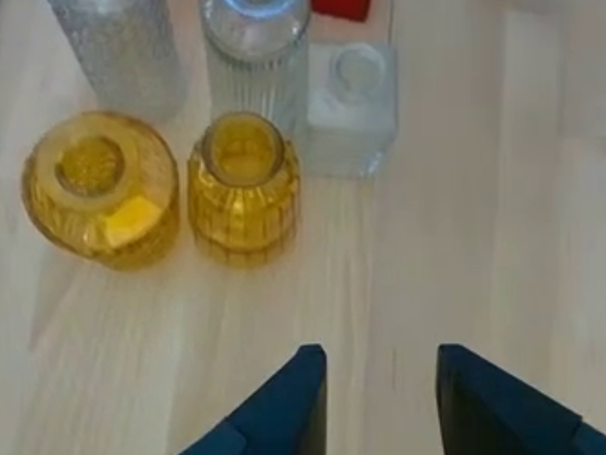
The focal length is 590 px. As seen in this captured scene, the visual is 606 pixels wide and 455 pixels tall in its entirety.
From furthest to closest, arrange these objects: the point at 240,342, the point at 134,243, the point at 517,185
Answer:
the point at 517,185 → the point at 240,342 → the point at 134,243

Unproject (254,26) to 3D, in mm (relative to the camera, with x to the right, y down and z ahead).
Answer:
(-21, -86, 260)

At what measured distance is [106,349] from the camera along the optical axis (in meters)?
0.335

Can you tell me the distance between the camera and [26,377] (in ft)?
1.074

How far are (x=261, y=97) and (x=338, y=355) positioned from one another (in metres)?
0.154

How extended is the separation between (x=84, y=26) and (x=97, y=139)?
2.06 inches

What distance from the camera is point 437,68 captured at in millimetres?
462

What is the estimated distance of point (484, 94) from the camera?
460mm

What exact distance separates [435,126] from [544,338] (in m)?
0.176

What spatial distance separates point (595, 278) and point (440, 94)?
0.182 metres

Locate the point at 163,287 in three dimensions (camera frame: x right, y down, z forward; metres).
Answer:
(-0.081, 0.036, 0.347)

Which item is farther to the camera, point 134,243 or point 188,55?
point 188,55

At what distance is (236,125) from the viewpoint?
0.263m

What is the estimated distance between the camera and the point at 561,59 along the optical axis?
0.476m

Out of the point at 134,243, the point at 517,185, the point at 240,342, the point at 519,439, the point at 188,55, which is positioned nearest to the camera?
the point at 519,439

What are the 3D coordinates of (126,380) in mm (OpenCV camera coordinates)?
(-99, 87, 332)

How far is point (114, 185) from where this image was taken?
265mm

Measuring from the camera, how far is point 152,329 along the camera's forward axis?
0.341 meters

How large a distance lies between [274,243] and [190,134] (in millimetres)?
101

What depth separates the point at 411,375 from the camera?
39.8 cm

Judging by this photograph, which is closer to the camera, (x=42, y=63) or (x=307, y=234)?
(x=307, y=234)

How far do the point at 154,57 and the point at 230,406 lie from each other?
193 millimetres
